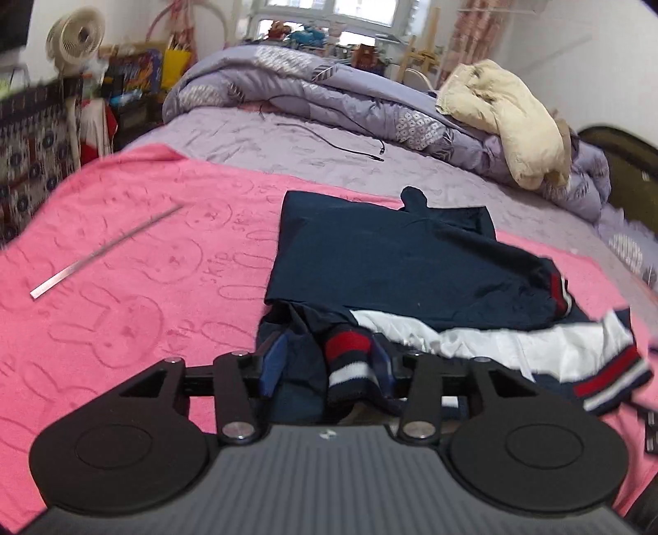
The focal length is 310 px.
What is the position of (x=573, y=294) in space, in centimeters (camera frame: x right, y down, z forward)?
(47.6, 5.2, 46.5)

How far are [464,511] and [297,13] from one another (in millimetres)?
3339

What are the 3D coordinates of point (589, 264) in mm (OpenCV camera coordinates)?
(700, -10, 616)

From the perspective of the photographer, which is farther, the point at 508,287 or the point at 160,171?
the point at 160,171

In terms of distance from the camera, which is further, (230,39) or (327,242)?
(230,39)

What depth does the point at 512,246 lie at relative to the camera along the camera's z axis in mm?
391

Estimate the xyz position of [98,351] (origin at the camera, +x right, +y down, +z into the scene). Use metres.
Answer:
(-0.178, 0.063, 0.180)

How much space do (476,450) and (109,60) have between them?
205.9 cm

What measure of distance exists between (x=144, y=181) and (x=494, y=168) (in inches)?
39.42

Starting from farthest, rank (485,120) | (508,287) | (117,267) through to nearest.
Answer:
(485,120) > (508,287) > (117,267)

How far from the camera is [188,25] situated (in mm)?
1585

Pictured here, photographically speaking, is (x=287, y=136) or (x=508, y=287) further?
(x=287, y=136)

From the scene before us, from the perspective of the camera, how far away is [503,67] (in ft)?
6.310

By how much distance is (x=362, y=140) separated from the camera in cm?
86.6

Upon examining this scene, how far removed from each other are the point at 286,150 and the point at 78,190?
0.452m

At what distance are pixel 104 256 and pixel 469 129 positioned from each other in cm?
105.6

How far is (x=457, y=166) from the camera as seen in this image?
950 millimetres

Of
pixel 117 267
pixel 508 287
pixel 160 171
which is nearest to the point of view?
pixel 117 267

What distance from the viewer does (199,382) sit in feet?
0.286

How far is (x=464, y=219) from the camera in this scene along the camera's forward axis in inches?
19.55

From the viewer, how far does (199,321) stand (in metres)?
0.237

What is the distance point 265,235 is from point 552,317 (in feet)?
1.268

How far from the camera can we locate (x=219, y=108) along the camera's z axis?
2.838ft
